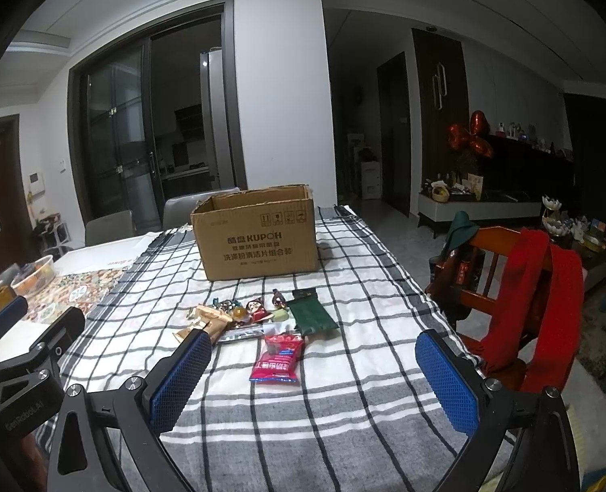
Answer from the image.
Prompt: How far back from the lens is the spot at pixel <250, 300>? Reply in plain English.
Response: Estimated at 0.40 metres.

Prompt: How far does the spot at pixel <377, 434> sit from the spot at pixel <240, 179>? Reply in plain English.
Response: It comes to 1.61 metres.

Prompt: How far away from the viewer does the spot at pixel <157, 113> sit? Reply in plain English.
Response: It's roughly 3.02 metres from the lens.

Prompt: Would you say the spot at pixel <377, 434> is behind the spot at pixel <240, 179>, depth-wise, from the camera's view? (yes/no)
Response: no

